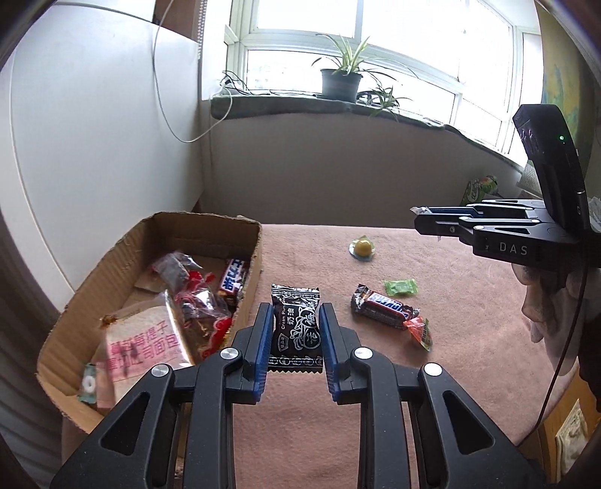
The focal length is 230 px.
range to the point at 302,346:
10.8 cm.
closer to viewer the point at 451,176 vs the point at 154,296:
The point at 154,296.
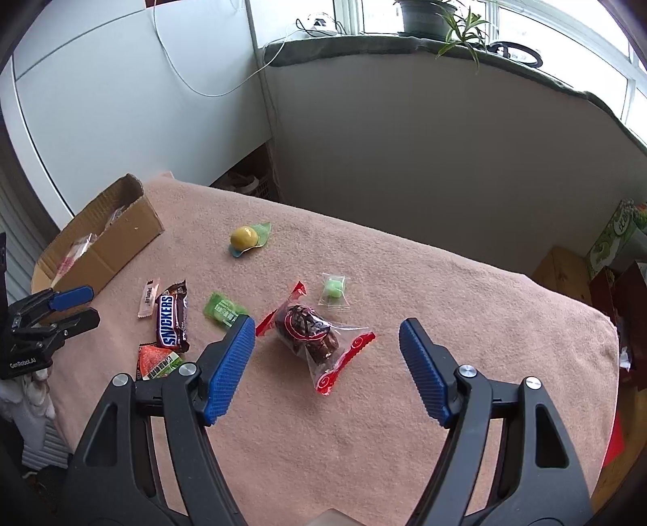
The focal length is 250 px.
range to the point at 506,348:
15.6 cm.
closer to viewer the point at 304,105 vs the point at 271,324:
The point at 271,324.
